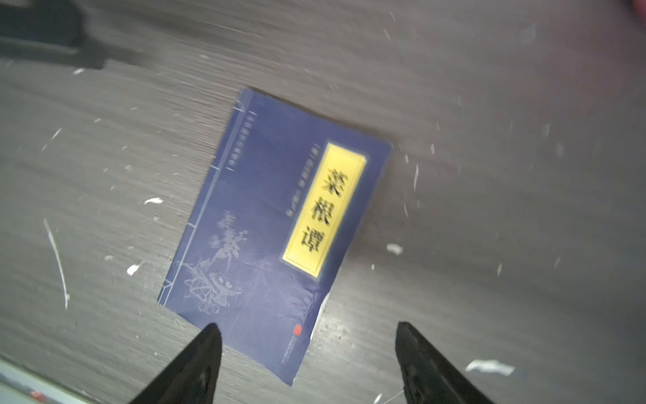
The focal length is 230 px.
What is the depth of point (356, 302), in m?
0.183
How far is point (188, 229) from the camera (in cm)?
18.3
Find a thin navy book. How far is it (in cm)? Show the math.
Position in the image: (276, 224)
Endpoints: (225, 343), (318, 115)
Span in pixels = √((318 − 225)² + (343 − 115)²) = 246 px
Actual span ≈ 18.1 cm
Distance from the camera = focal length × actual span / span in pixels = 230 × 18.1 / 246 = 16.9 cm
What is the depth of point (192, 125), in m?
0.194
